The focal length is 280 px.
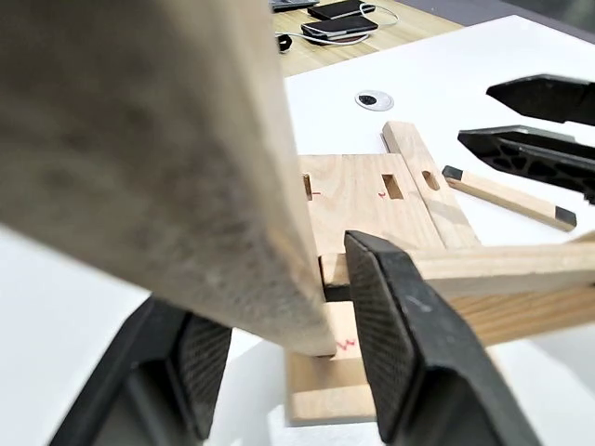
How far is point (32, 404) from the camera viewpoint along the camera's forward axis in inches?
6.92

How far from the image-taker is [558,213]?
0.30 metres

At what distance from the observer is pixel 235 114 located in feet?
0.12

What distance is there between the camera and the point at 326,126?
0.38m

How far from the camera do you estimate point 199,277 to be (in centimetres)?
5.5

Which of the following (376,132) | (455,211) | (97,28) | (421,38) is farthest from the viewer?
(421,38)

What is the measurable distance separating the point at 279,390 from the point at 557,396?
7.79 inches

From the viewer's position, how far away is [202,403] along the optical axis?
6.5 cm

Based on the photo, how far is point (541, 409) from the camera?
0.632ft

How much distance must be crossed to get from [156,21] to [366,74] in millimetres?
526

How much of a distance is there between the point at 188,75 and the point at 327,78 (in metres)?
0.49

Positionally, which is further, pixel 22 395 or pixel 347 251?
pixel 22 395

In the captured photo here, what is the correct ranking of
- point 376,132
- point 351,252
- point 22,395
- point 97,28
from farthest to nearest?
point 376,132 → point 22,395 → point 351,252 → point 97,28

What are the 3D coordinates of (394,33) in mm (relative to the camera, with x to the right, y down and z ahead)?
(218, -433, 624)

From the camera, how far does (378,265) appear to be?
71 millimetres

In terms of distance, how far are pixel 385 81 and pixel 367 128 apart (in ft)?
0.48

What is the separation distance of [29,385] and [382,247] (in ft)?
0.80

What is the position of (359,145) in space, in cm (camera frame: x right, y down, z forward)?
(8.1, -10.8, 36.0)

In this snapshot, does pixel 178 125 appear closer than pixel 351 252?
Yes

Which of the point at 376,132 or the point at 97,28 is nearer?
the point at 97,28

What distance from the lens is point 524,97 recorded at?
196mm

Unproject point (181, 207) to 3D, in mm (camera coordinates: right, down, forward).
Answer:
(-16, -3, 39)

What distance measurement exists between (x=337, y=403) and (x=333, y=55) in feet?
1.88
